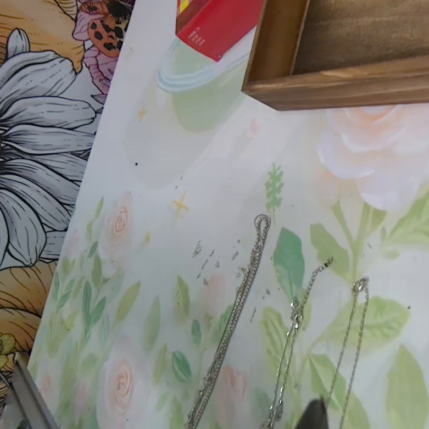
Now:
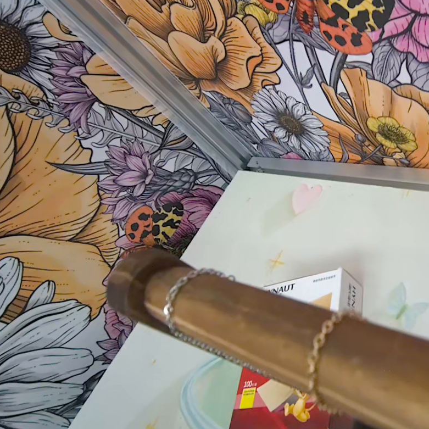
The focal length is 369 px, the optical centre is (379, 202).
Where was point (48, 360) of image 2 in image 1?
[52, 108]
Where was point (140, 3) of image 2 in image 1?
out of view
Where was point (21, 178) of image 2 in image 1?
out of view
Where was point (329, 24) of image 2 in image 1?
out of view
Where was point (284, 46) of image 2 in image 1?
out of view
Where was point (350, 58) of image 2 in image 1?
out of view
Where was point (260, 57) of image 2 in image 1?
out of view
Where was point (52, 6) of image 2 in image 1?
out of view
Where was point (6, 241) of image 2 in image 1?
out of view
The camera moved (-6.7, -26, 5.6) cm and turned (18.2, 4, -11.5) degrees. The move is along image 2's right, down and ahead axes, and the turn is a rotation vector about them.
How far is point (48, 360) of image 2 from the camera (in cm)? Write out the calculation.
Same point in image 1: (52, 108)
Lens distortion: small, but non-square pixels can throw off triangulation
Estimated depth ≈ 50.4 cm
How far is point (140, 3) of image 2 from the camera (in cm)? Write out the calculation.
Same point in image 1: out of view, so can't triangulate
Estimated depth ≈ 43.2 cm
